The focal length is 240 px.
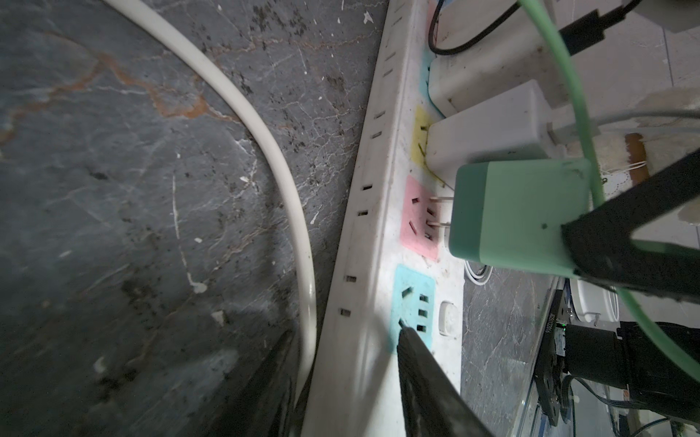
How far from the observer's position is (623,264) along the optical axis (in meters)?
0.072

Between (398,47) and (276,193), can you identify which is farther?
(398,47)

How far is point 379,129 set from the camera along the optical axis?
129 millimetres

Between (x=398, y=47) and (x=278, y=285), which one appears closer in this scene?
(x=278, y=285)

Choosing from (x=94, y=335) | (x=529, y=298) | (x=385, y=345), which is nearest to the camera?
(x=94, y=335)

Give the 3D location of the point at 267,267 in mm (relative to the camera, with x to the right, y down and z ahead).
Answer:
(-34, 23, 101)

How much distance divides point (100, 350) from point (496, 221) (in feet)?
0.439

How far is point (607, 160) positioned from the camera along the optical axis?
1.105ft

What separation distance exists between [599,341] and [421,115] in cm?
39.4

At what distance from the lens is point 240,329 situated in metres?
0.091

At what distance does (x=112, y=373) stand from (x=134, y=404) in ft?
0.036

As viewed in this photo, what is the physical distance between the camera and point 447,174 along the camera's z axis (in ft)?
0.435

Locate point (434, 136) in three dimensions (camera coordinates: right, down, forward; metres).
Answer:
(0.046, -0.036, 0.134)

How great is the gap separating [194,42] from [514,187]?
134mm

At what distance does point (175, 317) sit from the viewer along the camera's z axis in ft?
0.261

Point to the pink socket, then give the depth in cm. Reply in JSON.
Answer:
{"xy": [417, 226], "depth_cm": 11.9}

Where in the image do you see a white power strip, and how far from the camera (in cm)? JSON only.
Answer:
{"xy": [375, 242], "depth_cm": 10.3}

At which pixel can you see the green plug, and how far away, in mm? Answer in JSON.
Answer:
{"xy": [518, 223], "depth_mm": 92}

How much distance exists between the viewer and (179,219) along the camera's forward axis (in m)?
0.083

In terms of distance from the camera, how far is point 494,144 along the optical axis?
0.360ft
